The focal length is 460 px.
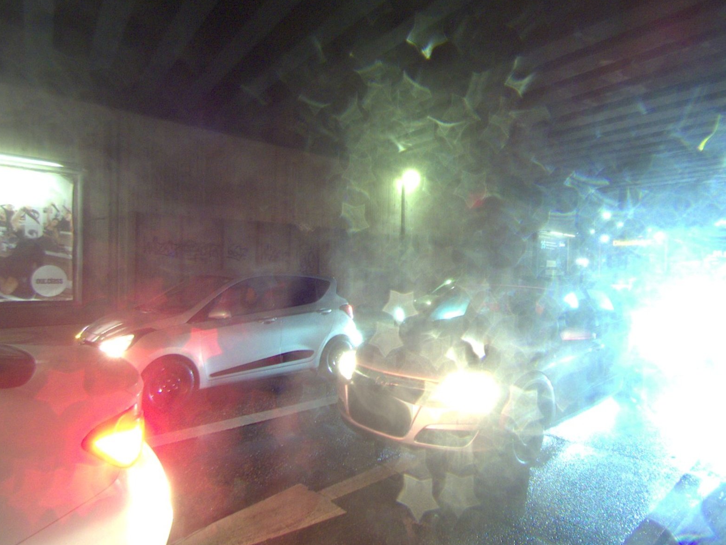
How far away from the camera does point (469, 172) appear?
61.9ft

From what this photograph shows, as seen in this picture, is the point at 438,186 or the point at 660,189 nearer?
the point at 438,186

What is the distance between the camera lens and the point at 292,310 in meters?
5.91

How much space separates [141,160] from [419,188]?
1003 centimetres

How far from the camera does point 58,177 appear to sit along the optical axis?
919 centimetres

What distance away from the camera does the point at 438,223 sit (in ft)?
59.6

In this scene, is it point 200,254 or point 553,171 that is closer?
point 200,254

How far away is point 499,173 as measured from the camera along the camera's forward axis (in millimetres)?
18853

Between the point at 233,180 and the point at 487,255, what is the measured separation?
12581mm

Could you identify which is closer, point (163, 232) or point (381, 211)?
point (163, 232)

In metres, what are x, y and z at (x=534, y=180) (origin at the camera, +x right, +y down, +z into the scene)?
(7.52, -3.86, 20.46)

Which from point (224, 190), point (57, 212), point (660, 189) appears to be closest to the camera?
point (57, 212)

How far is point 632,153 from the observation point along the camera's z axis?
15.8m

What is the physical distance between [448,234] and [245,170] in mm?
9285

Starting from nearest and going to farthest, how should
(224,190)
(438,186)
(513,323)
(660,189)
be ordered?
1. (513,323)
2. (224,190)
3. (438,186)
4. (660,189)

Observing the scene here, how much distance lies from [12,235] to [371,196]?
32.9 ft

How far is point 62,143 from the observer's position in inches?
367

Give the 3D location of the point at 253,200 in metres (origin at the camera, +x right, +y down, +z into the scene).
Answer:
(-2.98, -1.89, 12.43)

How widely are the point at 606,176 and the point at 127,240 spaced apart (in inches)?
730

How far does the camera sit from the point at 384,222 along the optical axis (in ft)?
52.6

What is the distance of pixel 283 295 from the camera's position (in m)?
5.82

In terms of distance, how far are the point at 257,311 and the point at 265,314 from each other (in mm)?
118

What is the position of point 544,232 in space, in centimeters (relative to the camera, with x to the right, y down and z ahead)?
(940, -201, 2424)
